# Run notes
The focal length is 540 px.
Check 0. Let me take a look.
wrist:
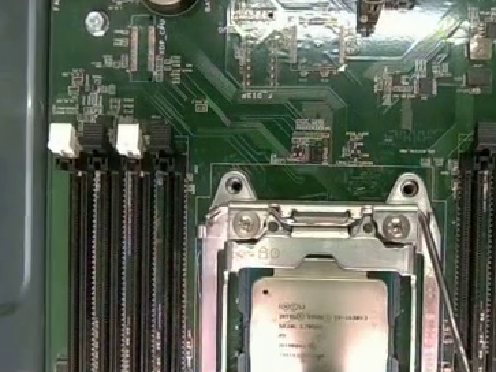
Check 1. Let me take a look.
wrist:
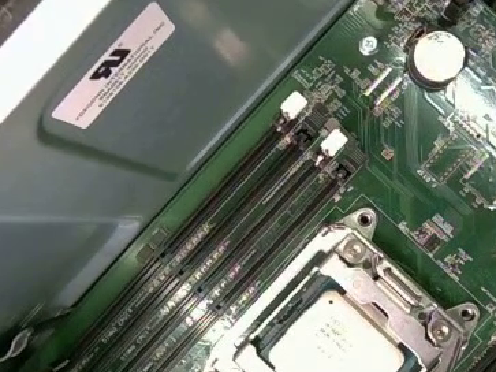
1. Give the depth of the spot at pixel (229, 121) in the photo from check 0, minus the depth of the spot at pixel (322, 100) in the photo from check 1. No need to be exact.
-0.04 meters
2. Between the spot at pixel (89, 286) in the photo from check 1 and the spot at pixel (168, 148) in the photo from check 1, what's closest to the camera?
The spot at pixel (168, 148) in the photo from check 1
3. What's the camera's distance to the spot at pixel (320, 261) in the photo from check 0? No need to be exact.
About 0.16 meters
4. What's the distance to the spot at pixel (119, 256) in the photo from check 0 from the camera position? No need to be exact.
About 0.18 meters
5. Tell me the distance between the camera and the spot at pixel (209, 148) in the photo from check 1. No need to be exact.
About 0.22 meters
